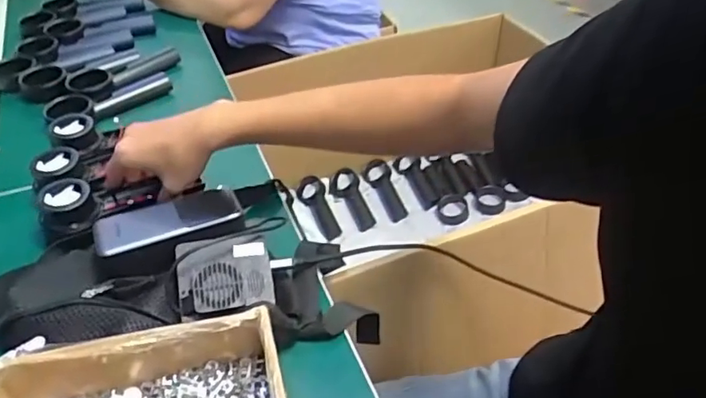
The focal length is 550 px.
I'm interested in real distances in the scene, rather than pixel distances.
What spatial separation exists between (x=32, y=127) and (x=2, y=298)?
0.35 meters

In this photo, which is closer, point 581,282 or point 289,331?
point 289,331

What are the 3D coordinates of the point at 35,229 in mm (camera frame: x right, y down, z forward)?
(-328, 32, 564)

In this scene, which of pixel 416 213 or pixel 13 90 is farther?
pixel 416 213

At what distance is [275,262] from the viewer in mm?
501

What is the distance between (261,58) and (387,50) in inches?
11.81

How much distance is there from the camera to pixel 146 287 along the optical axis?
48.0 centimetres

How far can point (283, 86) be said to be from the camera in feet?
3.20

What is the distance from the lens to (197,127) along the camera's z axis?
50.8 centimetres

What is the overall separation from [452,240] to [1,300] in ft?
1.48

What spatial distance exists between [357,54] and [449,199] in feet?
1.14

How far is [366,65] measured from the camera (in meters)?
1.04

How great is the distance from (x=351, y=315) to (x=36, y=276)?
0.910 ft

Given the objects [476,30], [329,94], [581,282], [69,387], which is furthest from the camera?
[476,30]

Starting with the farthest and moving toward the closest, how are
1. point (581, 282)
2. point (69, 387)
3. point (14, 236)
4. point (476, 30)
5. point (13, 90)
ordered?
point (476, 30), point (13, 90), point (581, 282), point (14, 236), point (69, 387)

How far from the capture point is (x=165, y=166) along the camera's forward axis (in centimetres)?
52.0

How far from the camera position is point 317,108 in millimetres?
490

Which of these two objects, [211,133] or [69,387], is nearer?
[69,387]

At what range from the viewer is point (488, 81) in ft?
1.45

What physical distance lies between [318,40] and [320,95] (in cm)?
69.9

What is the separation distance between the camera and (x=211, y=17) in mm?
958

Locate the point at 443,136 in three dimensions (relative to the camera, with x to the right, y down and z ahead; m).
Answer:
(0.080, -0.055, 0.482)

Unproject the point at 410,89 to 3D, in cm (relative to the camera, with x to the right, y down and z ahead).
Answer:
(4.9, -9.4, 47.3)
